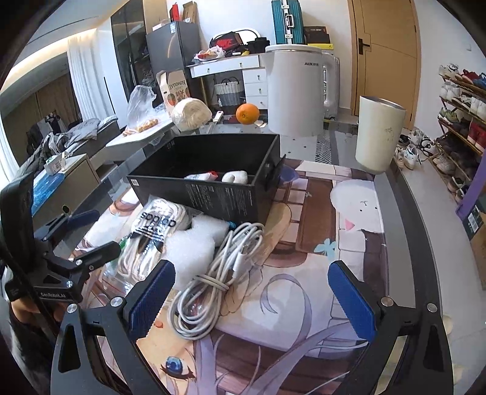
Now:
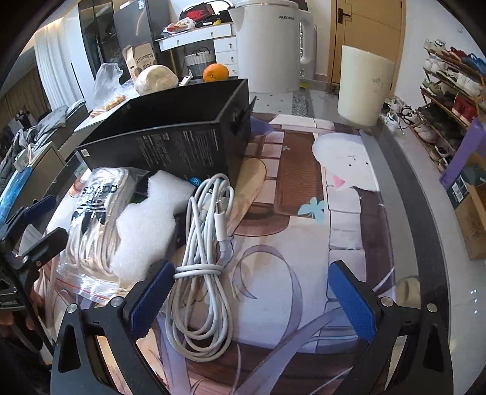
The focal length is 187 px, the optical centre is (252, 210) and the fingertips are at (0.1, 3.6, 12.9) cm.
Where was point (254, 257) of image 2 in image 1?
[277, 282]
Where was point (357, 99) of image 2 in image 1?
[371, 148]
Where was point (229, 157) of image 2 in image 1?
[260, 205]
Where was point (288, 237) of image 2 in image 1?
[305, 269]
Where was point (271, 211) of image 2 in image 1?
[293, 248]
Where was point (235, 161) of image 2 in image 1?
[265, 206]
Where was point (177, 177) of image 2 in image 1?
[218, 220]
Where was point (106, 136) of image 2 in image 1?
[158, 175]
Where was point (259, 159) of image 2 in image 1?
[286, 204]
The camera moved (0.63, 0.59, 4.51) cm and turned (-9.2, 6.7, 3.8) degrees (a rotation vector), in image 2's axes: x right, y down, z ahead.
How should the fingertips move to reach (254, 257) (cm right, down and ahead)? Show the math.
Same point in image 1: (277, 282)
Lens distortion: small
With the camera's turn undone = (277, 282) rotated by (9.2, -6.7, -3.8) degrees = (258, 248)
Parallax in y = 248 - 257 = -9 px, too small to triangulate
Depth by eye ≈ 13.2 cm
Right of the camera = (x - centre x) * depth / focal length = (254 - 252) * 13.2 / 187 = 0.1 cm
Down from the camera = (y - centre y) * depth / focal length = (257 - 210) * 13.2 / 187 = 3.3 cm
From the fingertips = (right, down, depth) - fingertips = (0.1, 3.3, 13.2) - (0.1, 3.6, 12.9) = (0.0, -0.3, 0.3) cm
Is that point where the fingertips would close? yes
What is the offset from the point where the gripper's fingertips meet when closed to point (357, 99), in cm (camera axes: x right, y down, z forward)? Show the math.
Same point in image 1: (371, 148)
Lens distortion: too large to triangulate
Depth by eye ≈ 20.6 cm
Right of the camera ≈ 15.4 cm
Down from the camera ≈ -16.2 cm
From the fingertips = (right, down, depth) - fingertips = (15.4, -16.2, 20.6) - (0.1, 3.6, 12.9) = (15.3, -19.8, 7.7) cm
Is that point where the fingertips would close? no
